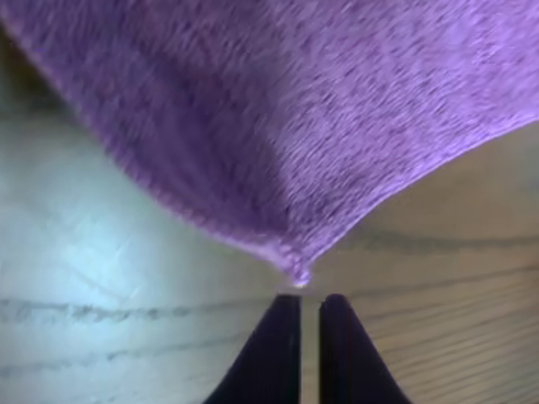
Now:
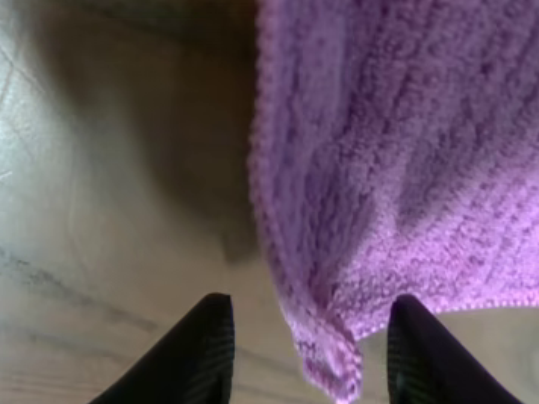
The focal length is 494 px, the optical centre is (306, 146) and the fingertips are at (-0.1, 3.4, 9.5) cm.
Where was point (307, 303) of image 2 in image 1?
[269, 237]
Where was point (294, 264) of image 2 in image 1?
[231, 213]
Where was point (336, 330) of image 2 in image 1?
[297, 252]
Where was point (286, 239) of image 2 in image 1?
[207, 199]
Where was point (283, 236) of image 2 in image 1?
[204, 199]
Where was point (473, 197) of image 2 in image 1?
[346, 87]
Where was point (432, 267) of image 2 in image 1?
[366, 155]
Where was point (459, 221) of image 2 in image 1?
[354, 110]
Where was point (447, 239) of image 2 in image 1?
[357, 128]
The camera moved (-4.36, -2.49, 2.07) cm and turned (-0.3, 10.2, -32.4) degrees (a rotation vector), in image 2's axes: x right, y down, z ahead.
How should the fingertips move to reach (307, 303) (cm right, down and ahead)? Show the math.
In image 1: (269, 237)
Lens distortion: small
With the camera's turn undone = (269, 237) rotated by (0.3, -10.2, 32.4) degrees = (139, 178)
Disparity in x = 139 - 307 = -168 px
Pixels from centre = 139 - 306 = -167 px
Depth = (focal length × move right - pixels from centre × move ahead) / disparity = (494 × (-4.36) - (-167) × 2.07) / (-168) = (-2153.84 - (-345.69)) / (-168) = -1808.15 / (-168) = 10.8 cm
Right of the camera = (x - centre x) × depth / focal length = (307 - 306) × 10.8 / 494 = 0.0 cm
Down from the camera = (y - centre y) × depth / focal length = (303 - 146) × 10.8 / 494 = 3.4 cm
Offset = (right, down, depth) - fingertips = (0.0, 3.4, 10.8) - (-0.1, 3.4, 9.5) = (0.1, 0.0, 1.3) cm
If I closed now, would that point be between the fingertips? maybe
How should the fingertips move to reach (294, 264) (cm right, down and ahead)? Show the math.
In image 1: (231, 213)
Lens distortion: small
With the camera's turn undone = (231, 213) rotated by (0.3, -10.2, 32.4) degrees = (117, 136)
Disparity in x = 117 - 294 = -177 px
Pixels from centre = 117 - 306 = -189 px
Depth = (focal length × move right - pixels from centre × move ahead) / disparity = (494 × (-4.36) - (-189) × 2.07) / (-177) = (-2153.84 - (-391.23)) / (-177) = -1762.61 / (-177) = 10.0 cm
Right of the camera = (x - centre x) × depth / focal length = (294 - 306) × 10.0 / 494 = -0.2 cm
Down from the camera = (y - centre y) × depth / focal length = (264 - 146) × 10.0 / 494 = 2.4 cm
Offset = (right, down, depth) - fingertips = (-0.2, 2.4, 10.0) - (-0.1, 3.4, 9.5) = (-0.1, -1.0, 0.5) cm
If I closed now, would that point be between the fingertips? maybe
